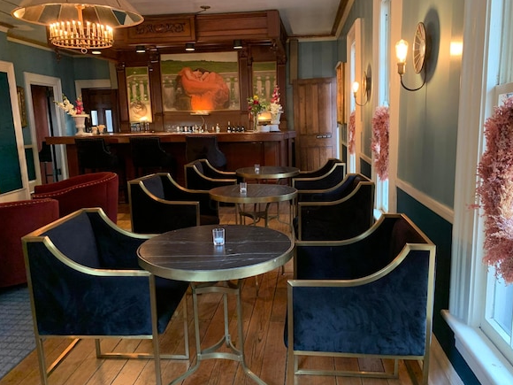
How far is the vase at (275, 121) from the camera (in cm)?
728.1
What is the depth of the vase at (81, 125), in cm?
646.5
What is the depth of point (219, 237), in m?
2.002
